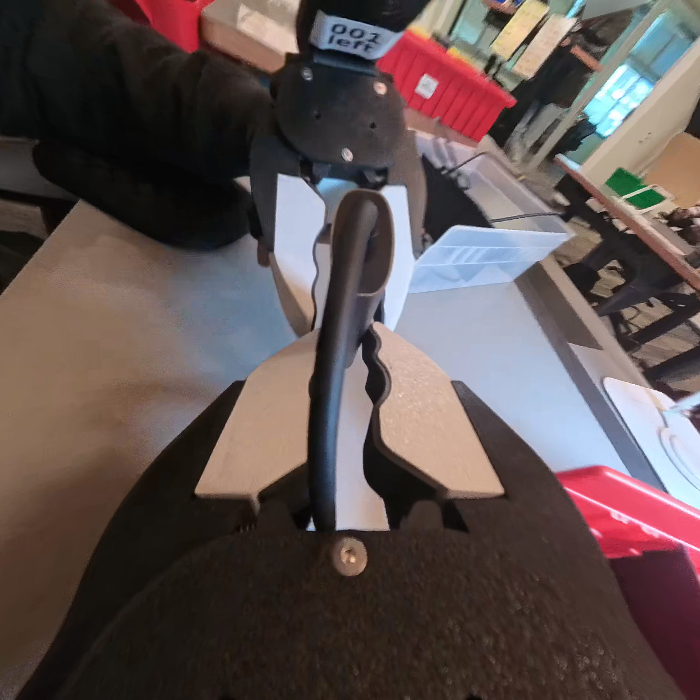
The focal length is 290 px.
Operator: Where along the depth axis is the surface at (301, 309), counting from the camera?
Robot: Roughly 165 mm from the viewpoint.
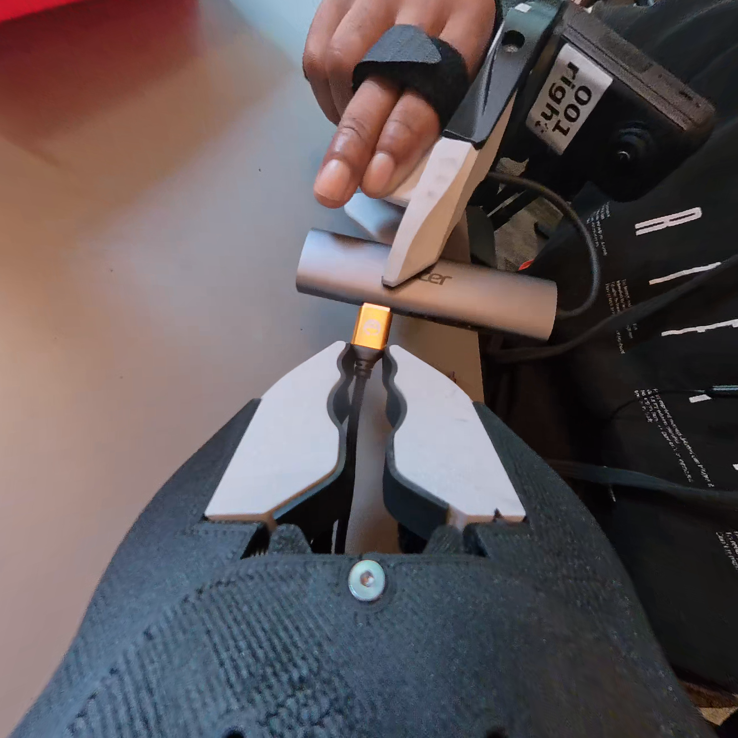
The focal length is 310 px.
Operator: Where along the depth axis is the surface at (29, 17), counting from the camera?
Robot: Roughly 143 mm from the viewpoint.
